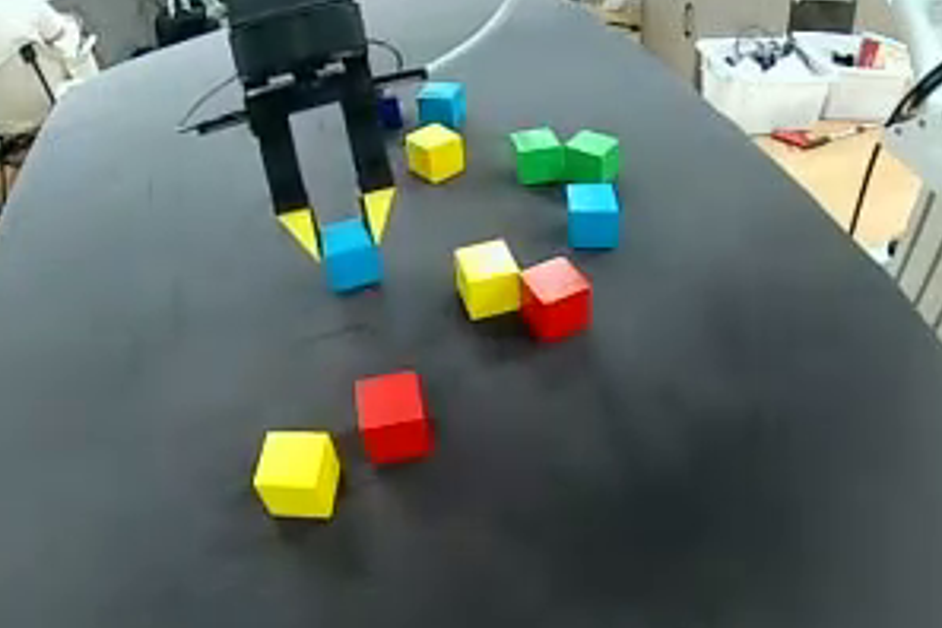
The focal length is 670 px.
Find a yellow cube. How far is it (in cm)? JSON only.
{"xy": [302, 464], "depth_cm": 30.2}
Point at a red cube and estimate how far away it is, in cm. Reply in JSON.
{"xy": [394, 417], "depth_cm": 31.2}
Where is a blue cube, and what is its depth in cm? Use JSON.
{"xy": [591, 201], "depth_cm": 39.2}
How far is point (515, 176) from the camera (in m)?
0.470
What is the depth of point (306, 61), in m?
0.314
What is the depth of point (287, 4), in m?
0.299
